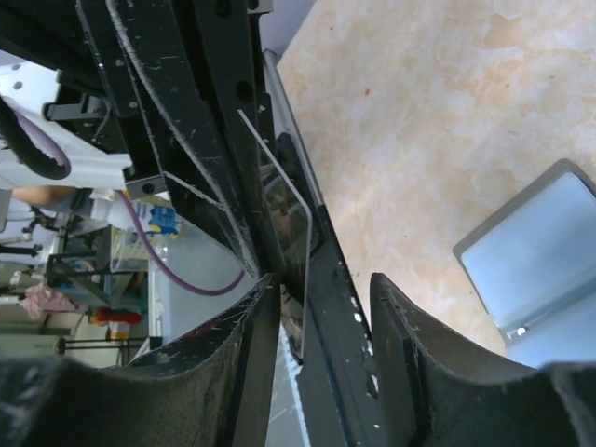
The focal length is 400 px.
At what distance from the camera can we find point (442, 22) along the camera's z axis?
368 millimetres

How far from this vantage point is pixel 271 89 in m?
0.645

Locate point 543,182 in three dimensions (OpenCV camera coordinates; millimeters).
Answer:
(168, -29, 260)

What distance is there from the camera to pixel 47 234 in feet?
8.874

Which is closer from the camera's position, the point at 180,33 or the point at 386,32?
the point at 180,33

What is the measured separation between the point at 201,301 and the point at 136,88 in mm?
553

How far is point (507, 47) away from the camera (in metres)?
0.304

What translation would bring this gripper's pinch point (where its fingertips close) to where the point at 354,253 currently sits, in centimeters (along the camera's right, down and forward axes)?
(4.8, 0.9, 26.1)

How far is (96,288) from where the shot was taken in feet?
11.736

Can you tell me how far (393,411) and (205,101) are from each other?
0.436 ft

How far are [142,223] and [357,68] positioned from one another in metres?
0.521

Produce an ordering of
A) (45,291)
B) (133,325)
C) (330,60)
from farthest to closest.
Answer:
(133,325) → (45,291) → (330,60)

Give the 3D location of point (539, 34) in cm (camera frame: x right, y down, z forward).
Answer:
(18.1, -14.1, 28.3)

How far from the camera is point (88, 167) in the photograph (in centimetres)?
41.0

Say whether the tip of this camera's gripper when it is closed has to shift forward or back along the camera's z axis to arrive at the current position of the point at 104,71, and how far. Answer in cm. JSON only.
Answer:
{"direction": "forward", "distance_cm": 2.1}

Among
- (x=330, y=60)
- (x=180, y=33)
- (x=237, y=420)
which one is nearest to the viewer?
(x=237, y=420)

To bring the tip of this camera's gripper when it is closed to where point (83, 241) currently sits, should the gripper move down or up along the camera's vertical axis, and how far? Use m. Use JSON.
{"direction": "down", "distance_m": 0.115}

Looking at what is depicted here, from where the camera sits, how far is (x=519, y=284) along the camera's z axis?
0.250m

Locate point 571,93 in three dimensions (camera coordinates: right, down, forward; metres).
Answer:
(0.186, -0.089, 0.255)

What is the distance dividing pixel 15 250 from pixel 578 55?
3.142 m

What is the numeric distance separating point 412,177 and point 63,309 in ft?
10.964

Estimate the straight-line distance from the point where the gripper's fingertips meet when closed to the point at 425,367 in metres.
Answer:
0.082

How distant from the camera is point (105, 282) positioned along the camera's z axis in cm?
375.3

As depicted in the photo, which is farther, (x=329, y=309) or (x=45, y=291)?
(x=45, y=291)

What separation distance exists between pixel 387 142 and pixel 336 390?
0.820 feet

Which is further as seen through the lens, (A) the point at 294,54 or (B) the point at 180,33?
(A) the point at 294,54

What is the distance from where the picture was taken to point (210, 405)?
0.062 metres
